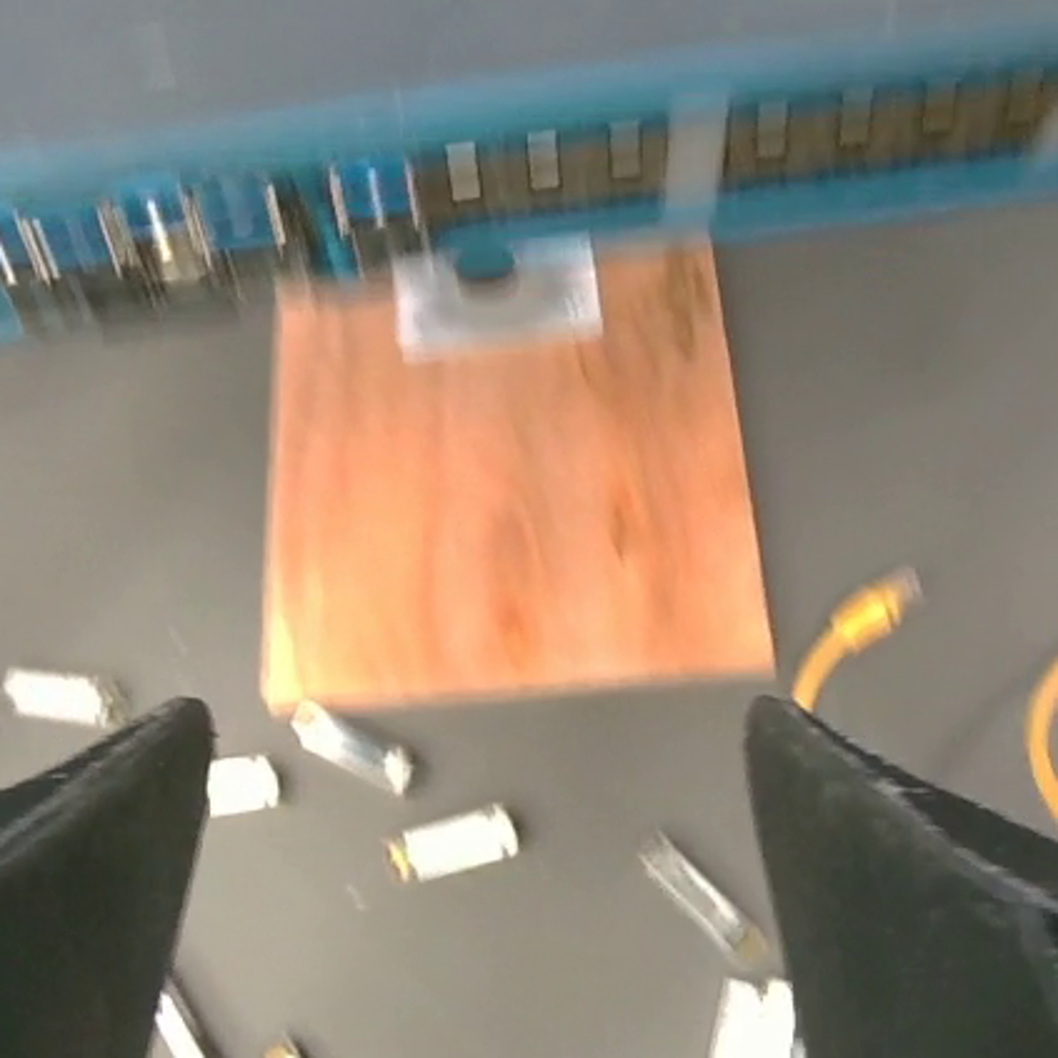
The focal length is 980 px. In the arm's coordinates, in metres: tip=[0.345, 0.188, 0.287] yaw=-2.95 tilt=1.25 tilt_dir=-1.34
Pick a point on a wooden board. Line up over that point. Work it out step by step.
Wooden board: pixel (506, 521)
Going straight down, the gripper lands at: (563, 878)
Offset right in the image ≈ -0.022 m
Offset up in the image ≈ 0.155 m
Image right, in the arm's axes = (cos(yaw), sin(yaw)) = (cos(-2.95), sin(-2.95)) = (-0.982, -0.190)
Image up, in the arm's axes = (-sin(yaw), cos(yaw)) = (0.190, -0.982)
Move = offset right · image right + offset up · image up = -0.022 · (-0.982, -0.190) + 0.155 · (0.190, -0.982) = (0.051, -0.148) m
New position = tip + move = (0.345, 0.188) + (0.051, -0.148) = (0.396, 0.040) m
Distance to move = √(0.051² + (-0.148)²) = 0.157 m
Lined up before moving (within 0.02 m)? 0.157 ≥ 0.02, so no
